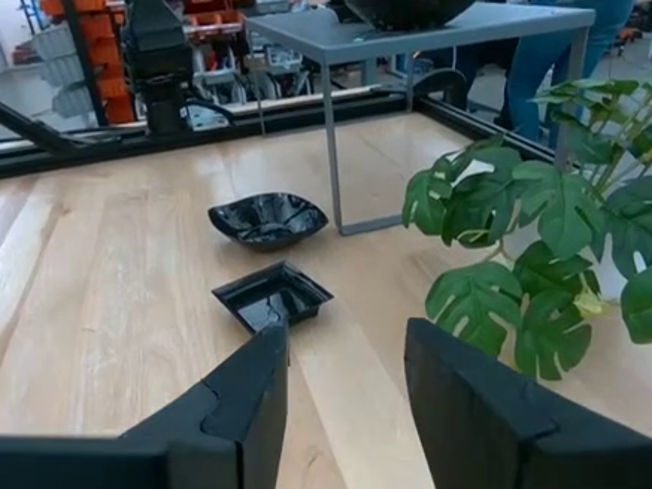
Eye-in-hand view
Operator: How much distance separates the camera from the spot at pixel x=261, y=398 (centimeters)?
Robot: 6.8
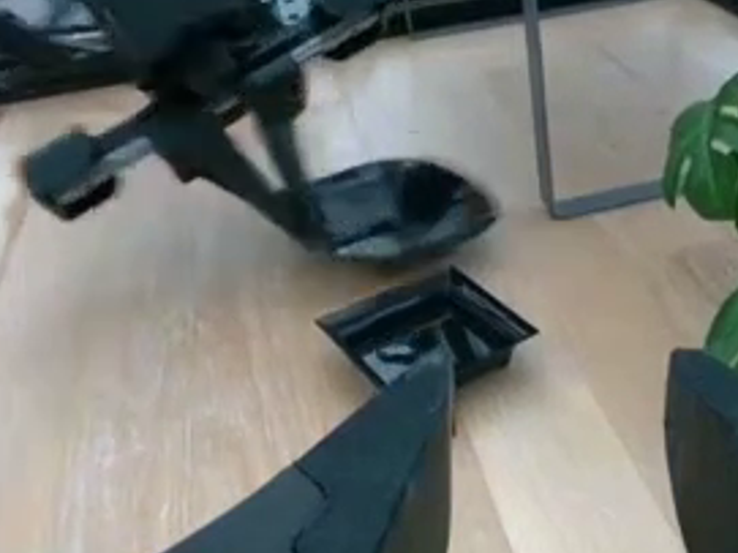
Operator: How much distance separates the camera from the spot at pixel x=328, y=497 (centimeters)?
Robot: 7.0
